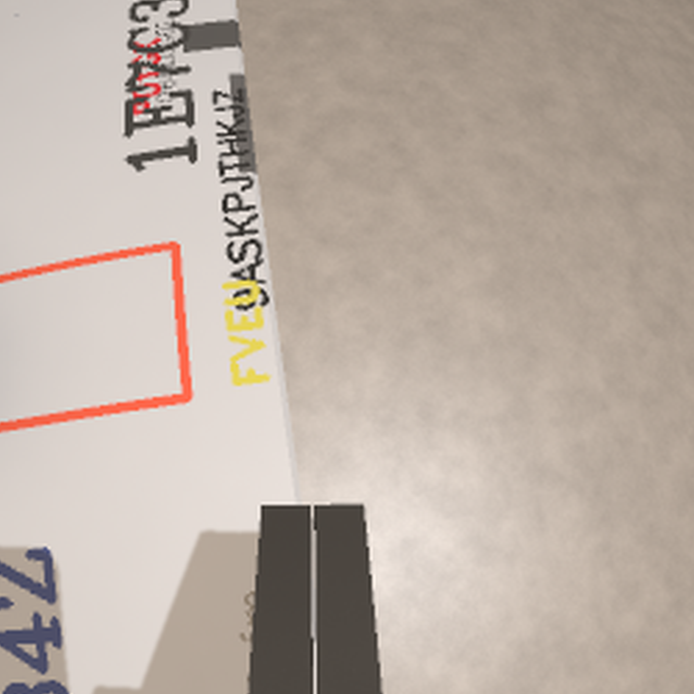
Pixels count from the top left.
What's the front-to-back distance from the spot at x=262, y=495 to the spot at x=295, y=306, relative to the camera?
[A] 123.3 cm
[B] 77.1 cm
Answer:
[B]
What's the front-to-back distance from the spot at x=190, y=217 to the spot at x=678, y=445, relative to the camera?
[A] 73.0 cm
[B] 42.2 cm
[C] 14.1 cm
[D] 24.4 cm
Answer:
[A]
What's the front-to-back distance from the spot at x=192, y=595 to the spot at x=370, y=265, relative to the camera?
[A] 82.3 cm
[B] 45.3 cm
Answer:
[A]
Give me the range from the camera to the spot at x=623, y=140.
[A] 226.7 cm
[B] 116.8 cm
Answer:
[B]
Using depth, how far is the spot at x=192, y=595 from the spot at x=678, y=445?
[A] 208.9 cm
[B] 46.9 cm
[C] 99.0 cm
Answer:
[C]
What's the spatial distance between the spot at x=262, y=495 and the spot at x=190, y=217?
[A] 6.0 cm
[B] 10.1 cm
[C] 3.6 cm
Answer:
[B]
